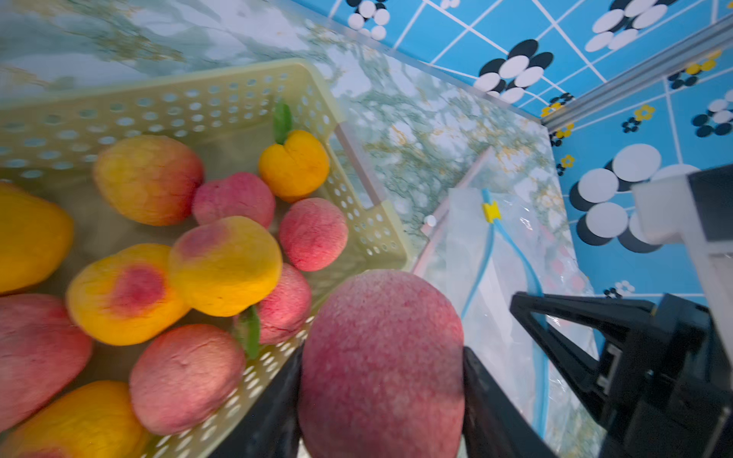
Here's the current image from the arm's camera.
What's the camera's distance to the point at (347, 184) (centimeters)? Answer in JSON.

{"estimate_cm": 27.5}

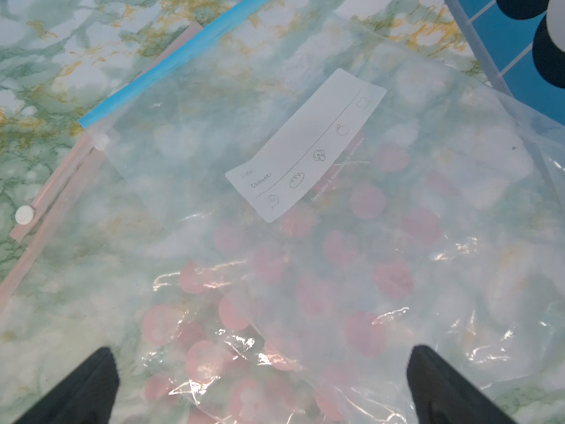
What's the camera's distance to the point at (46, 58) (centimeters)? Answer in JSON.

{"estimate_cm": 28.7}

